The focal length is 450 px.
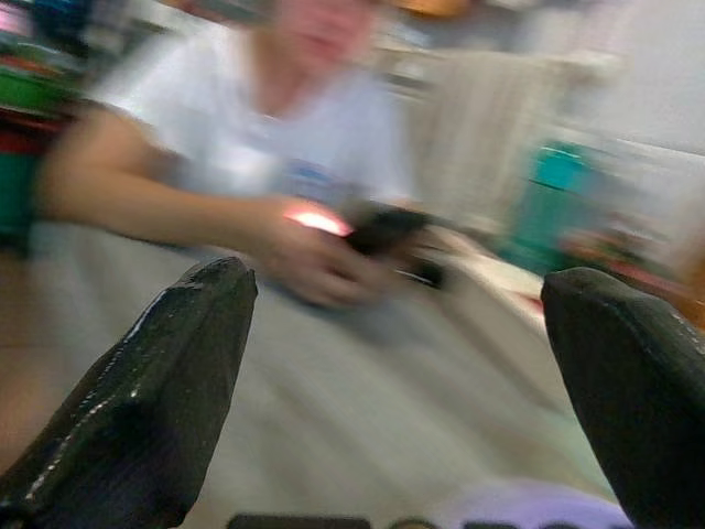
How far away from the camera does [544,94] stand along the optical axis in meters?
0.78

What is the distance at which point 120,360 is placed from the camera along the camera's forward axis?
6.2cm

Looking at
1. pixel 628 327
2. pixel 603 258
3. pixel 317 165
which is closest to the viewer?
pixel 628 327

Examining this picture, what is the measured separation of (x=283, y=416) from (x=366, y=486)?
60 mm

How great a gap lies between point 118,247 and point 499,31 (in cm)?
89.9

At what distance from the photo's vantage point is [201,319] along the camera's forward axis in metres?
0.07

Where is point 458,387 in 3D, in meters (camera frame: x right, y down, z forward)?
(0.077, 0.093, 0.331)

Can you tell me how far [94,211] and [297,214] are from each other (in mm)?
202

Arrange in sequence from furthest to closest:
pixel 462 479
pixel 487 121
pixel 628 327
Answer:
1. pixel 487 121
2. pixel 462 479
3. pixel 628 327

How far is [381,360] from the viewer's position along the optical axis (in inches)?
13.25

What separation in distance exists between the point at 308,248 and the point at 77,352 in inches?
7.04

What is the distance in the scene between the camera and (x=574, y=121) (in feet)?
2.49

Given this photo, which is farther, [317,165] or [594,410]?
[317,165]

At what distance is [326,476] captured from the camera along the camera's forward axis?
218 mm

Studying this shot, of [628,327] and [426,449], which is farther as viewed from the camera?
[426,449]

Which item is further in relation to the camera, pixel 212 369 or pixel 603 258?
pixel 603 258

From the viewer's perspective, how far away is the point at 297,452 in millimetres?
228

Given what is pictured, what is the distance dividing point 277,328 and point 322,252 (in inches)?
2.94

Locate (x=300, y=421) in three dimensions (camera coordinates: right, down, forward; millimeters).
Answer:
(-30, 89, 250)

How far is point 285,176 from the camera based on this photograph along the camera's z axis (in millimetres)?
638

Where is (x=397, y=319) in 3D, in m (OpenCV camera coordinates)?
(0.040, 0.054, 0.414)

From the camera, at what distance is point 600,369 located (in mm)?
80

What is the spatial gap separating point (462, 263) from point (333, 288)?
0.458ft
